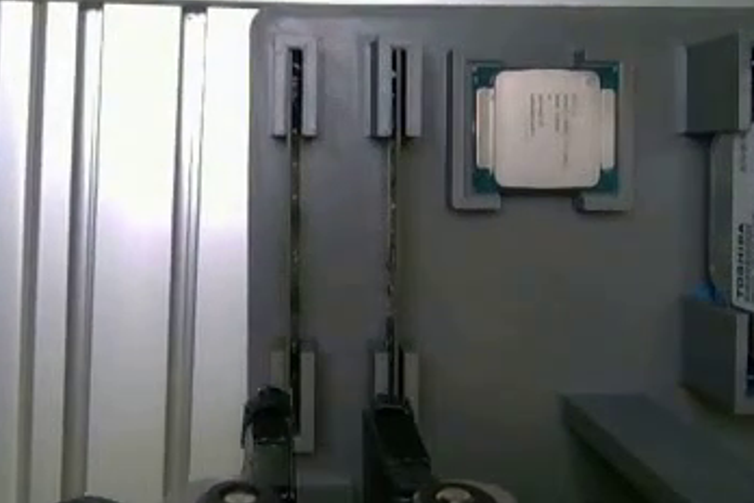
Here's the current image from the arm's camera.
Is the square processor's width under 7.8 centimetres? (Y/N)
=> Y.
